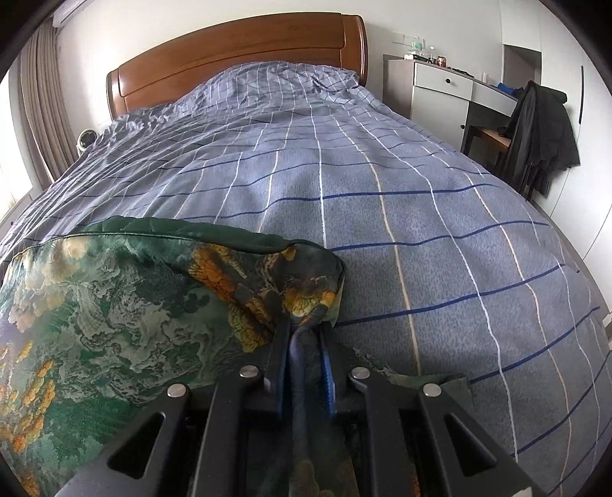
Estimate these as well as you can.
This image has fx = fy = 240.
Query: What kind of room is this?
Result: A bedroom
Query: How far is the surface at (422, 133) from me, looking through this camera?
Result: About 0.358 m.
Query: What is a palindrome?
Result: A palindrome is a word or phrase that reads the same forwards and backwards.
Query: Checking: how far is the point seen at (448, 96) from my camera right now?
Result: About 0.900 m.
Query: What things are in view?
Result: A bed with a wooden headboard and checked bedding, a green patterned cloth, a black gripper, a desk with drawers, a chair with dark clothing on it, white cabinets and a curtain are in view.
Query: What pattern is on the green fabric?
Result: It has a swirling pattern with yellow and orange flower-like shapes.
